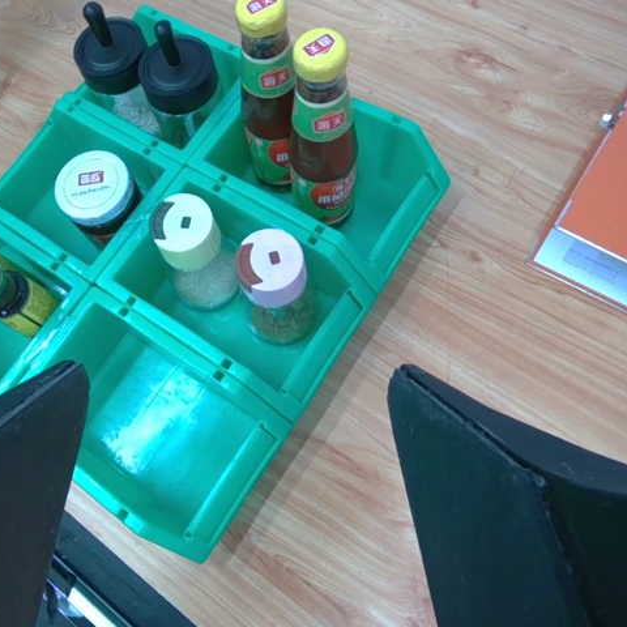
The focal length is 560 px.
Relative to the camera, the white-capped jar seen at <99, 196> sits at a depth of 433 mm.
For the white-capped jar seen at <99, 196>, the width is 65 mm.
